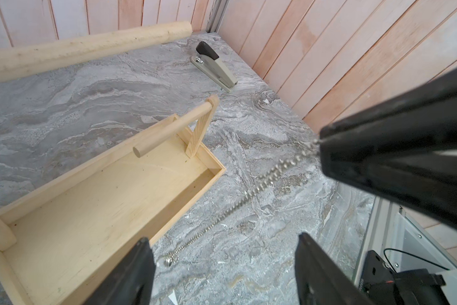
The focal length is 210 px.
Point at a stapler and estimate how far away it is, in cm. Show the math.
Position in the image: (209, 63)
Opposite edges: (196, 50), (235, 83)
Apparent size = √((235 − 196)² + (83 − 50)²) = 51 px
Actual size ≈ 13.8 cm
Distance from the camera = focal length × actual size / apparent size = 210 × 13.8 / 51 = 56.8 cm
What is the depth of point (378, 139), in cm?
6.7
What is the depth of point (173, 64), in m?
0.569
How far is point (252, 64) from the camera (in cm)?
74.5
